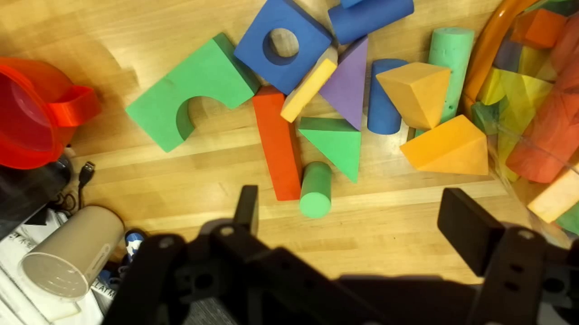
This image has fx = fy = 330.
If you pan a magnifier upward starting at the photo's bottom edge, which of the large blue block near 385,118 or the green cylindrical block near 316,185 does it pass over first?
the green cylindrical block
A person stands in front of the camera, facing it. Which of their hands, left or right, is nearer to the large blue block near 385,118?
left
